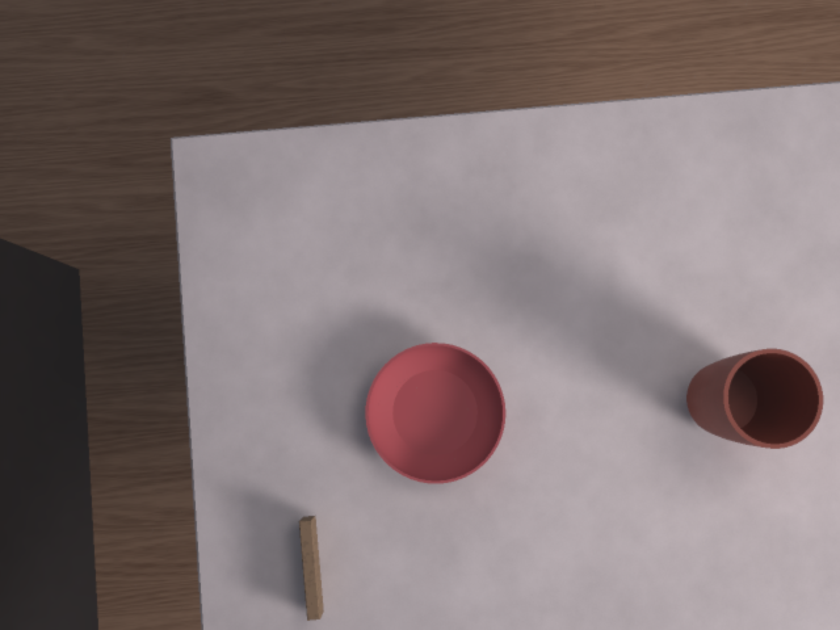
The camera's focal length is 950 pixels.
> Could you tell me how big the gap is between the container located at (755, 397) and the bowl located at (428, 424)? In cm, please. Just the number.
14.6
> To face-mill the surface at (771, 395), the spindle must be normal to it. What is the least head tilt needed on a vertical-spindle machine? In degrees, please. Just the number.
86
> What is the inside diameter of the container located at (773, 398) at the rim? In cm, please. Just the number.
6.3
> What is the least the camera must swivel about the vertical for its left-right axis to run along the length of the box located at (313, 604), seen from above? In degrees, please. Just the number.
84
